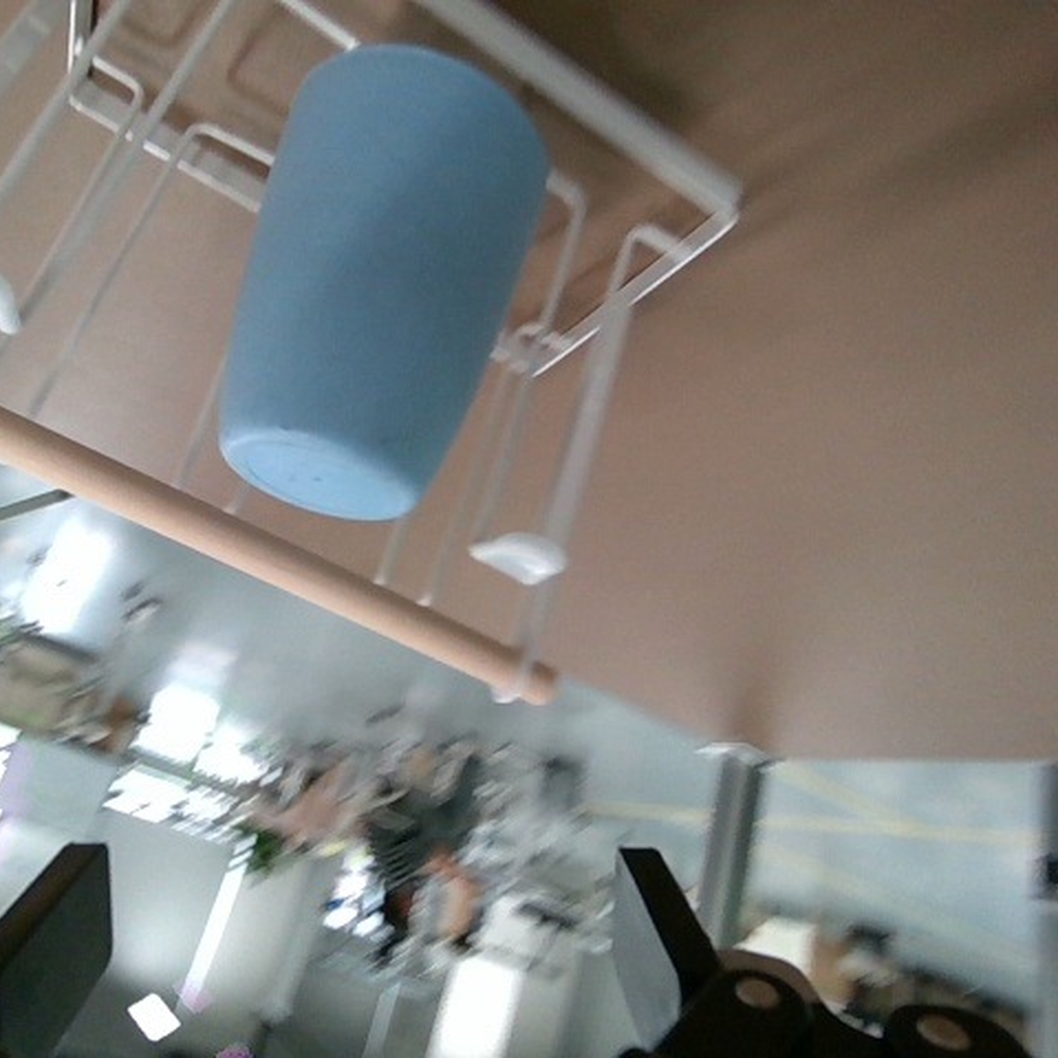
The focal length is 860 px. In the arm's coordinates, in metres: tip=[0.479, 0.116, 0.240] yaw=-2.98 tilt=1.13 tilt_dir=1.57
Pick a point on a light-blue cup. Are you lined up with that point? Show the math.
Light-blue cup: pixel (382, 274)
Spot straight below the gripper: (625, 40)
Gap right in the image ~ -0.038 m
Gap up in the image ~ 0.010 m (measured in the arm's xy plane; from this camera angle, the point appears below the landing spot)
Image right, in the arm's axes = (cos(yaw), sin(yaw)) = (cos(-2.98), sin(-2.98)) = (-0.987, -0.161)
Image up, in the arm's axes = (-sin(yaw), cos(yaw)) = (0.161, -0.987)
Move = gap right * image right + gap up * image up = -0.038 * (-0.987, -0.161) + 0.010 * (0.161, -0.987) = (0.039, -0.004) m
New position = tip + move = (0.479, 0.116) + (0.039, -0.004) = (0.518, 0.112) m
Length of the move = sqrt(0.039**2 + (-0.004)**2) = 0.039 m
Lined up (within 0.02 m)? 0.039 >= 0.02, so no
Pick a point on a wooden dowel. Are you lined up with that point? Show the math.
Wooden dowel: pixel (128, 497)
Spot straight below the gripper: (625, 40)
Gap right in the image ~ -0.095 m
Gap up in the image ~ -0.036 m
Image right, in the arm's axes = (cos(yaw), sin(yaw)) = (cos(-2.98), sin(-2.98)) = (-0.987, -0.161)
Image up, in the arm's axes = (-sin(yaw), cos(yaw)) = (0.161, -0.987)
Move = gap right * image right + gap up * image up = -0.095 * (-0.987, -0.161) + (-0.036) * (0.161, -0.987) = (0.088, 0.051) m
New position = tip + move = (0.479, 0.116) + (0.088, 0.051) = (0.567, 0.167) m
Length of the move = sqrt(0.088**2 + 0.051**2) = 0.102 m
Lined up (within 0.02 m)? 0.102 >= 0.02, so no
